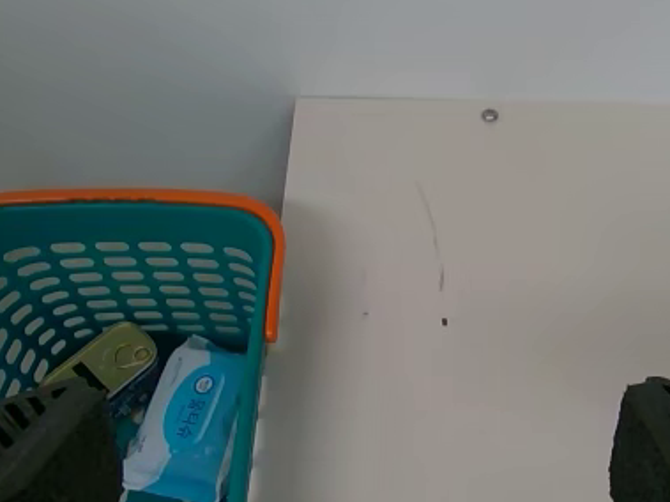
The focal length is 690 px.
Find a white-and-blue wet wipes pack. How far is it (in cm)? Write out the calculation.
Pixel: (179, 453)
Endpoints: (166, 495), (216, 346)
Apparent size = sqrt((216 - 166)**2 + (495 - 346)**2) = 157 px
Actual size ~ 13.1 cm
Depth = focal length * actual size / apparent size = 690 * 13.1 / 157 = 57.6 cm
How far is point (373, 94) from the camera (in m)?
0.60
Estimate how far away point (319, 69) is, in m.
0.58
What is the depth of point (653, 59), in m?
0.57
